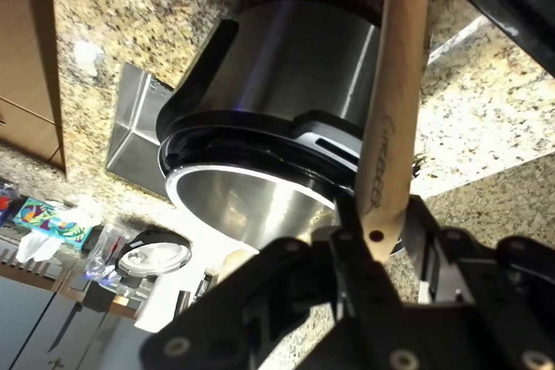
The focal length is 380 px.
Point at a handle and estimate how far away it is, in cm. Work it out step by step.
Location: (387, 148)
Edge pixels: (366, 125), (415, 132)
Size in the image = sqrt((415 - 366)^2 + (132 - 125)^2) = 49 px
True size ≈ 2.0 cm
Distance = focal length * true size / size in the image = 380 * 2.0 / 49 = 15.5 cm
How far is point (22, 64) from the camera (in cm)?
115.7
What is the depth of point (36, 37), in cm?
120.4
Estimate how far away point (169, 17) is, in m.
0.45
